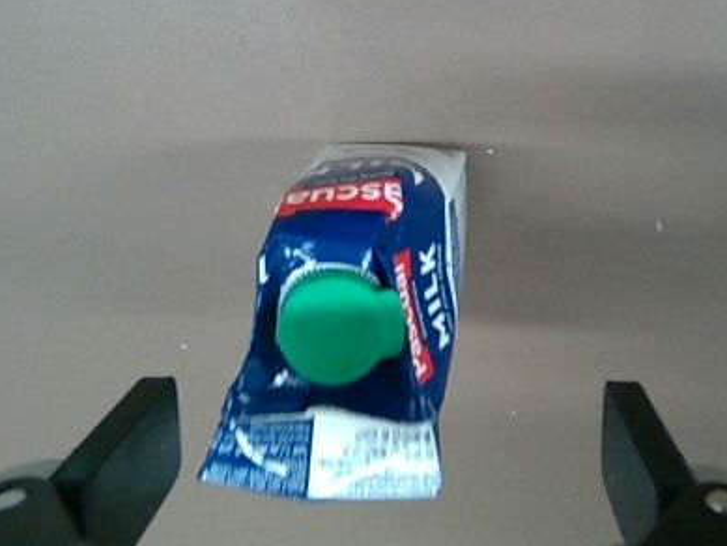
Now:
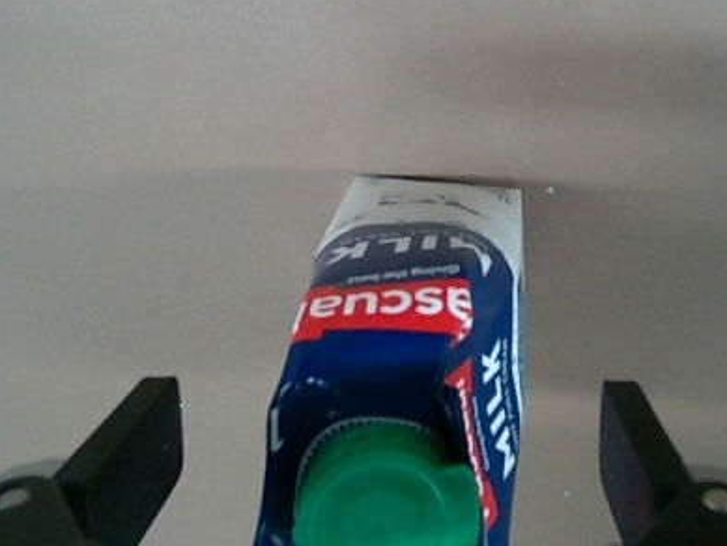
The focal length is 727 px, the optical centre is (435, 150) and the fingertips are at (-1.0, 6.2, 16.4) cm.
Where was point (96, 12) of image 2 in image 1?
[110, 12]
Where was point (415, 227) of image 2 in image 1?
[368, 158]
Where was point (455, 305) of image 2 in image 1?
[389, 194]
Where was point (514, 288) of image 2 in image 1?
[446, 207]
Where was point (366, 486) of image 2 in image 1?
[324, 303]
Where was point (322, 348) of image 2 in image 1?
[294, 221]
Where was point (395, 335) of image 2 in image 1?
[346, 212]
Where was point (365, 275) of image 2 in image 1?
[326, 181]
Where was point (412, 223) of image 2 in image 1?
[365, 156]
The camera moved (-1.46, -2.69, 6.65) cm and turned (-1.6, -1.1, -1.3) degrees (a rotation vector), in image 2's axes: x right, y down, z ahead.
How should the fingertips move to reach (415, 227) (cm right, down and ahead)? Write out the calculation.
In image 1: (368, 158)
Lens distortion: small
Without the rotation = (368, 158) rotated by (1.6, 1.1, 1.3) degrees = (382, 136)
Parallax in y = 136 − 227 = -91 px
Pixels from centre = 136 − 150 = -14 px
Depth = (focal length × move down − pixels from centre × move ahead) / parallax = (727 × (-2.69) − (-14) × 6.65) / (-91) = (-1955.63 − (-93.1)) / (-91) = -1862.53 / (-91) = 20.5 cm
Right of the camera = (x − centre x) × depth / focal length = (415 − 435) × 20.5 / 727 = -0.6 cm
Down from the camera = (y − centre y) × depth / focal length = (227 − 150) × 20.5 / 727 = 2.2 cm
From the fingertips = (right, down, depth) − fingertips = (-0.6, 2.2, 20.5) − (-1.0, 6.2, 16.4) = (0.4, -4.0, 4.1) cm
If I closed now, would that point be between the fingertips? no
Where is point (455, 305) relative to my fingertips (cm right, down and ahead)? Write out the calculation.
In image 1: (389, 194)
Lens distortion: small
Without the rotation = (389, 194) rotated by (1.6, 1.1, 1.3) degrees = (402, 173)
Parallax in y = 173 − 305 = -132 px
Pixels from centre = 173 − 150 = 23 px
Depth = (focal length × move down − pixels from centre × move ahead) / parallax = (727 × (-2.69) − 23 × 6.65) / (-132) = (-1955.63 − 152.95) / (-132) = -2108.58 / (-132) = 16.0 cm
Right of the camera = (x − centre x) × depth / focal length = (455 − 435) × 16.0 / 727 = 0.4 cm
Down from the camera = (y − centre y) × depth / focal length = (305 − 150) × 16.0 / 727 = 3.4 cm
From the fingertips = (right, down, depth) − fingertips = (0.4, 3.4, 16.0) − (-1.0, 6.2, 16.4) = (1.4, -2.8, -0.4) cm
If I closed now, would that point be between the fingertips? no
